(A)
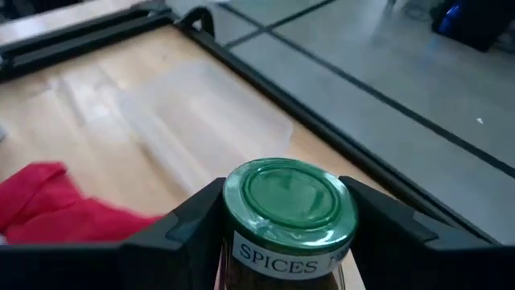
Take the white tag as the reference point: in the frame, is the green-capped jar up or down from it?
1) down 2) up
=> 2
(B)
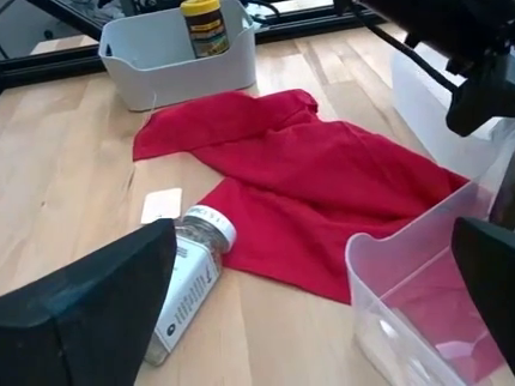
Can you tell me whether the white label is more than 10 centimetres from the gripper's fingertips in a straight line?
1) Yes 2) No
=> 1
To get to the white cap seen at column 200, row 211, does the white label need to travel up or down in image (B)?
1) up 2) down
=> 1
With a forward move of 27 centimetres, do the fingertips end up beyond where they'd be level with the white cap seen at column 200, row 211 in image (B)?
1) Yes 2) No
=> 1
